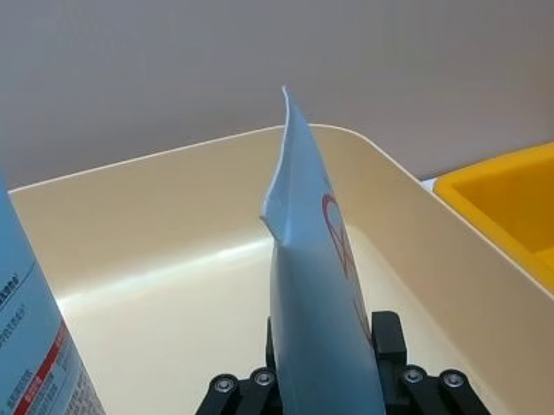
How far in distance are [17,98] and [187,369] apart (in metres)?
0.180

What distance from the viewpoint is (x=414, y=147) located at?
42.0 cm

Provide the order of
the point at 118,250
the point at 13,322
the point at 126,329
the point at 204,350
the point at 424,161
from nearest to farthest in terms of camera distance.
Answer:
the point at 13,322, the point at 204,350, the point at 126,329, the point at 118,250, the point at 424,161

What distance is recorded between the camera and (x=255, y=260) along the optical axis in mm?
372

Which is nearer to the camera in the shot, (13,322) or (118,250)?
(13,322)

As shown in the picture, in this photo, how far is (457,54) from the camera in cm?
39.2

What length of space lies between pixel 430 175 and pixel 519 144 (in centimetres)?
8.3

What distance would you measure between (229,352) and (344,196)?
0.417ft

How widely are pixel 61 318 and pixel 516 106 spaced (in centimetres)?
38.5

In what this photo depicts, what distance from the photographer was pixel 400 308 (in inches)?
12.23

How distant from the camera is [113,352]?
322mm

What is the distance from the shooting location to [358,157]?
0.339 meters

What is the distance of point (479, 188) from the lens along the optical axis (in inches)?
11.67

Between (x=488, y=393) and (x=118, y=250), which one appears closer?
(x=488, y=393)

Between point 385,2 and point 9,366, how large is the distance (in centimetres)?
31.2

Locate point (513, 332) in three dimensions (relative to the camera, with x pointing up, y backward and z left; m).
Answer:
(-0.053, -0.226, -0.100)

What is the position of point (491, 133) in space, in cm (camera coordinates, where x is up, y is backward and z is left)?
(5.9, -43.5, -17.1)

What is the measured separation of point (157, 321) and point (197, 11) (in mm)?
184

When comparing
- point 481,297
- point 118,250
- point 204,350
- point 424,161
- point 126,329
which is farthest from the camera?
point 424,161

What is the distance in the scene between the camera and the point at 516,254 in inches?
9.35

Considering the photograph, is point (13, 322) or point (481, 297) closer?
point (13, 322)

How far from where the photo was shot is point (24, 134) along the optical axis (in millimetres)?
336

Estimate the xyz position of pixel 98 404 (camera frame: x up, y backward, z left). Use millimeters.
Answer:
(-59, -167, 53)
